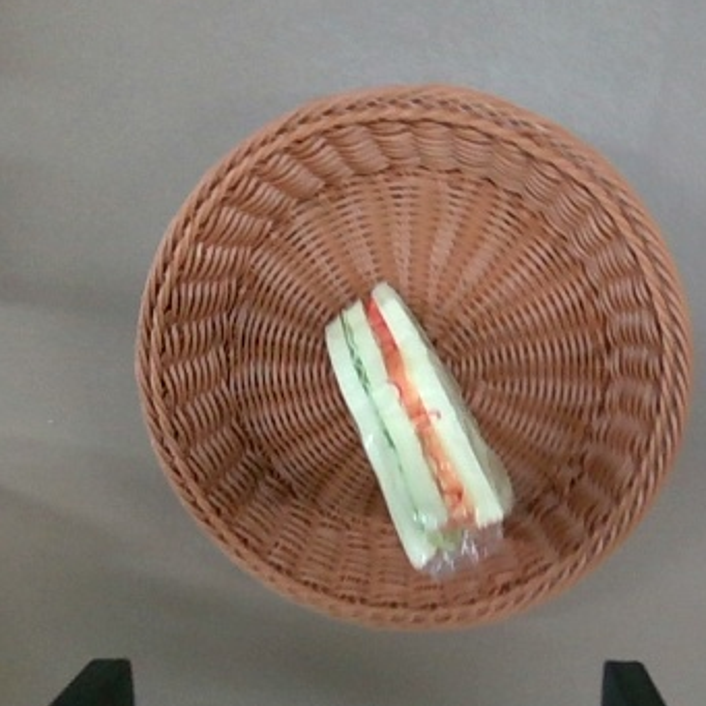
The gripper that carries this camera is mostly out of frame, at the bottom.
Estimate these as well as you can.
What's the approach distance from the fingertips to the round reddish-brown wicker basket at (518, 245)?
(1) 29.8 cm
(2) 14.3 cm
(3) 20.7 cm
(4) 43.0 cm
1
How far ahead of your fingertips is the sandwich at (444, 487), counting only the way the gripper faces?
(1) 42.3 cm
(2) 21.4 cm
2
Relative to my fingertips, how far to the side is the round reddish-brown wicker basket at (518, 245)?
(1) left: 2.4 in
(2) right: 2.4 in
2
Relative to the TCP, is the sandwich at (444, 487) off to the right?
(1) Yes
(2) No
1
